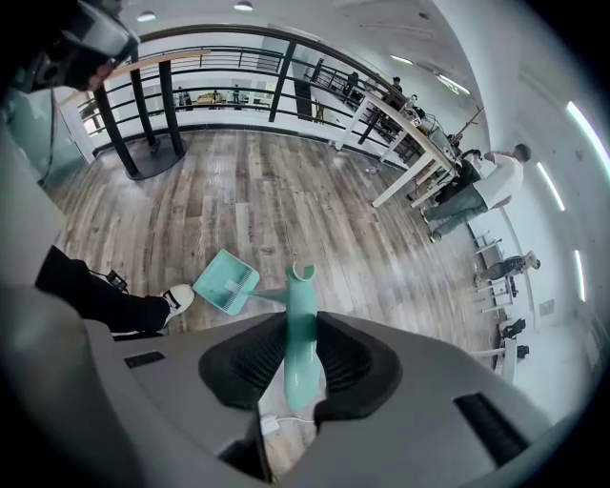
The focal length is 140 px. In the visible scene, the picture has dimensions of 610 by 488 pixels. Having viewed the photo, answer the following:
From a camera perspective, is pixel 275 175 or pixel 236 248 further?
pixel 275 175

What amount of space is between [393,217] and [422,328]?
113.3 centimetres

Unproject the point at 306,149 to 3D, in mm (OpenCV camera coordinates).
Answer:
(37, -990, 1391)

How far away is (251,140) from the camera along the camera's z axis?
116.1cm

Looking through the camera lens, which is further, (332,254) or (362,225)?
(362,225)

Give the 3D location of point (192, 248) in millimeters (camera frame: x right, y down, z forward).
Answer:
(-580, 37, 645)

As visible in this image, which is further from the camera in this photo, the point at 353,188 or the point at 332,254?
the point at 353,188

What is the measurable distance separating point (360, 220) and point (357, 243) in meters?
0.243

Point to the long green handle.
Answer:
(300,334)

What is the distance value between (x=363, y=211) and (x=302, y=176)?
629mm

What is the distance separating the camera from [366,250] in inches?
41.52

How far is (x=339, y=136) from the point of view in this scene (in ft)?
5.529

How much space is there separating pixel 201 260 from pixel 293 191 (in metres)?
0.765

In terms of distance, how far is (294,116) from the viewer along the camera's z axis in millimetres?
1526

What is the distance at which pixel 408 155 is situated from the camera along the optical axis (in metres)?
2.310

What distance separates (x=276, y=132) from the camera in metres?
1.342

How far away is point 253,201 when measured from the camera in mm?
888

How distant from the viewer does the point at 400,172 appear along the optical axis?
2.258m
